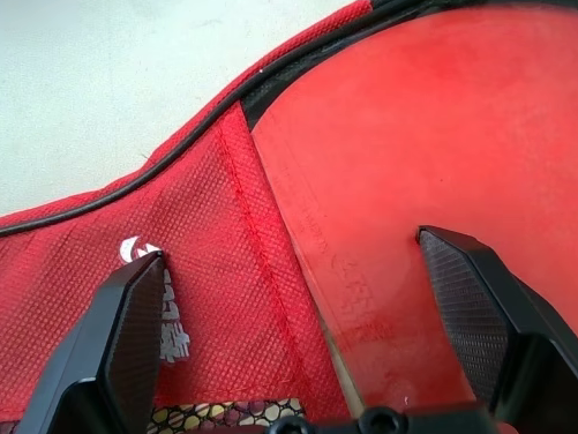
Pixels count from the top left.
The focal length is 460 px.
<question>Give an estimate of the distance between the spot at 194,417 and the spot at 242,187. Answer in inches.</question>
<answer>About 2.4 in</answer>
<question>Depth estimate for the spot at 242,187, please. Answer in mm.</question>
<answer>About 131 mm</answer>
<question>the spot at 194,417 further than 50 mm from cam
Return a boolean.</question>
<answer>True</answer>
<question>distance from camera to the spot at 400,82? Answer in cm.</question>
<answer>About 14.2 cm</answer>
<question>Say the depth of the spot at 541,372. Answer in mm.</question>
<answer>About 80 mm</answer>
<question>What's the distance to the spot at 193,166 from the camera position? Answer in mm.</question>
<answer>About 133 mm</answer>
